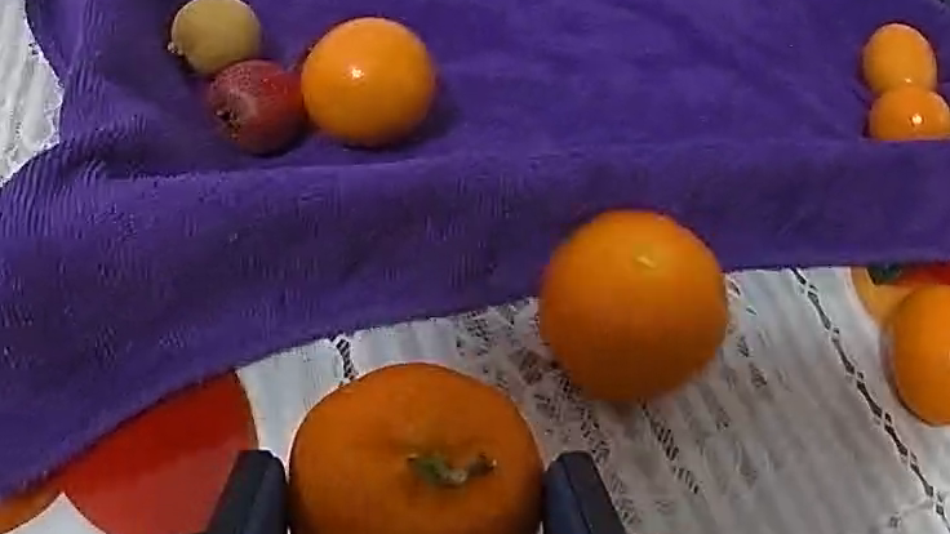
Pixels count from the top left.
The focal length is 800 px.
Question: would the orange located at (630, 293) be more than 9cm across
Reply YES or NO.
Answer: NO.

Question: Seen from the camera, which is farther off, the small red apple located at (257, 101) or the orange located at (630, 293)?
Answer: The small red apple.

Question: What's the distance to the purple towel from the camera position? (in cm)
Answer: 26.8cm.

